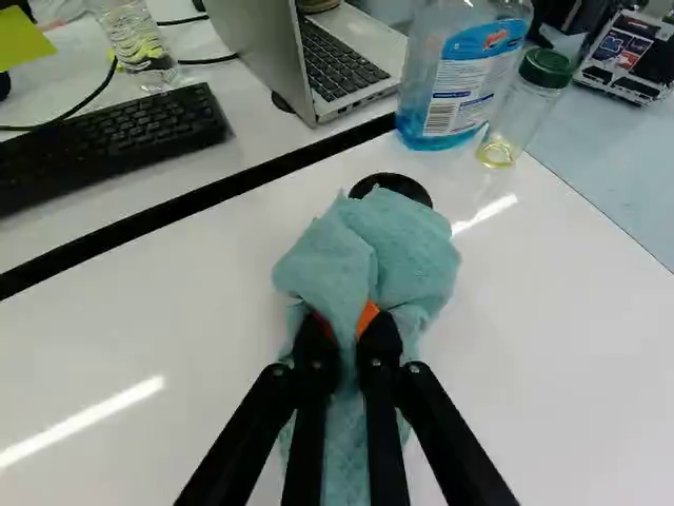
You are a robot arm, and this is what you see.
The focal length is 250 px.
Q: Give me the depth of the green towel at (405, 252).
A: 16.5 cm
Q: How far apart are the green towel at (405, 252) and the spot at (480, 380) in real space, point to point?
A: 12.2 cm
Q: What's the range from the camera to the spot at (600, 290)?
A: 22.6 cm
